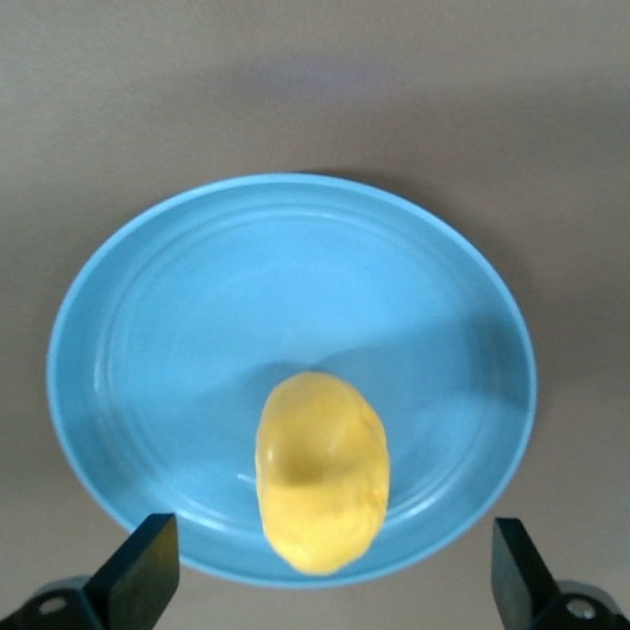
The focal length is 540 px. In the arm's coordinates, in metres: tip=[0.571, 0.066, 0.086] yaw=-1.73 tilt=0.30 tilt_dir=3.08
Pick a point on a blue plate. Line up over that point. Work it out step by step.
Blue plate: at (206, 332)
Where the gripper would land: (341, 455)
Error right in the image ≈ -0.057 m
Error up in the image ≈ 0.032 m
Image right, in the arm's axes = (cos(yaw), sin(yaw)) = (cos(-1.73), sin(-1.73)) = (-0.159, -0.987)
Image up, in the arm's axes = (-sin(yaw), cos(yaw)) = (0.987, -0.159)
Move = error right × image right + error up × image up = -0.057 × (-0.159, -0.987) + 0.032 × (0.987, -0.159) = (0.041, 0.051) m
Target = tip + move = (0.571, 0.066) + (0.041, 0.051) = (0.612, 0.117) m
Distance to move = √(0.041² + 0.051²) = 0.065 m
Lined up before moving (within 0.02 m)? 0.065 ≥ 0.02, so no
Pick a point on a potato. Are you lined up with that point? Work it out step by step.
Potato: at (323, 470)
Where the gripper would land: (341, 455)
Error right in the image ≈ -0.007 m
Error up in the image ≈ -0.004 m
Image right, in the arm's axes = (cos(yaw), sin(yaw)) = (cos(-1.73), sin(-1.73)) = (-0.159, -0.987)
Image up, in the arm's axes = (-sin(yaw), cos(yaw)) = (0.987, -0.159)
Move = error right × image right + error up × image up = -0.007 × (-0.159, -0.987) + (-0.004) × (0.987, -0.159) = (-0.003, 0.008) m
Target = tip + move = (0.571, 0.066) + (-0.003, 0.008) = (0.568, 0.074) m
Distance to move = √((-0.003)² + 0.008²) = 0.009 m
Lined up (within 0.02 m)? 0.009 < 0.02, so yes
